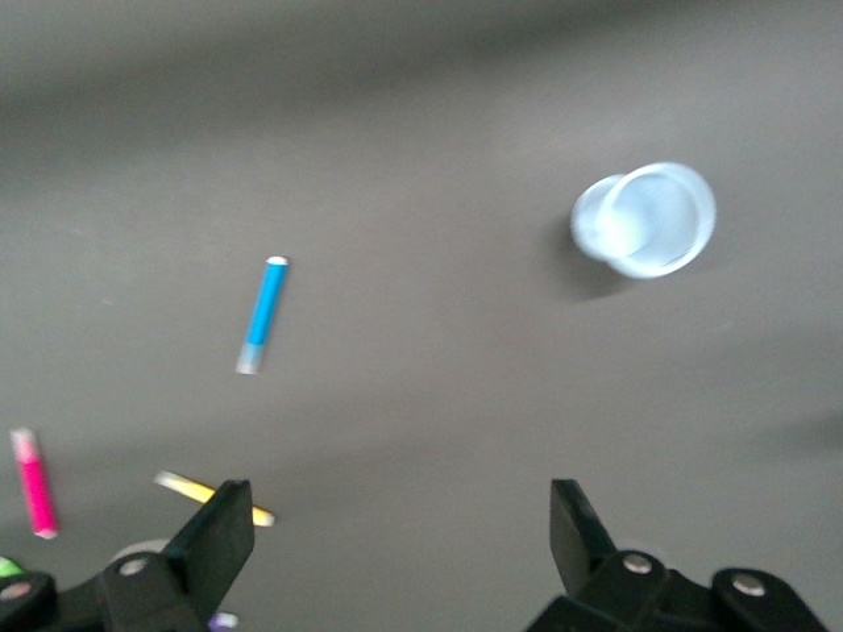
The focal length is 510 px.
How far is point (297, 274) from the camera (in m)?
0.542
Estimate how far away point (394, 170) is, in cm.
51.7
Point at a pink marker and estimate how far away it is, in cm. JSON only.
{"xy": [33, 479], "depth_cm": 59.8}
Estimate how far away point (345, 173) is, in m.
0.520
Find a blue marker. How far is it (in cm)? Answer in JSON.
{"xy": [277, 263], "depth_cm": 53.5}
